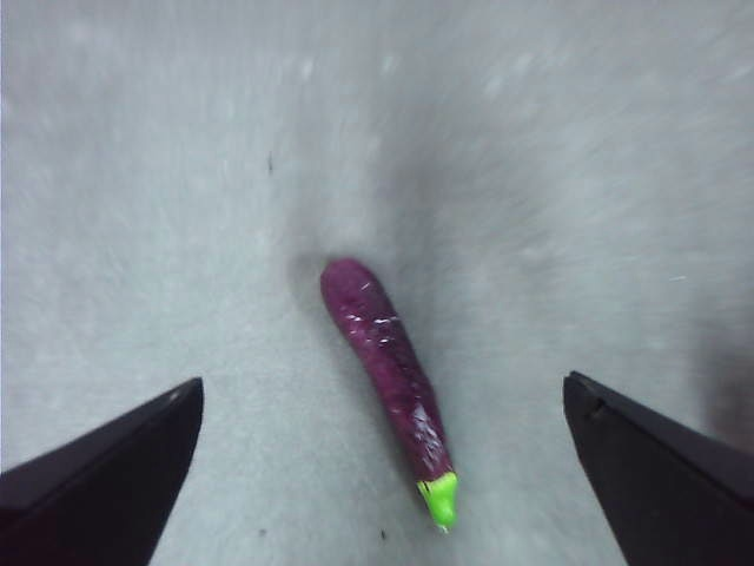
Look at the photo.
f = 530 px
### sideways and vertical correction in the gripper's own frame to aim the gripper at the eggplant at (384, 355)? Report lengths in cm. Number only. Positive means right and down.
[-0.1, 8.0]

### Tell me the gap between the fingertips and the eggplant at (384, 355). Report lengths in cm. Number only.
18.7

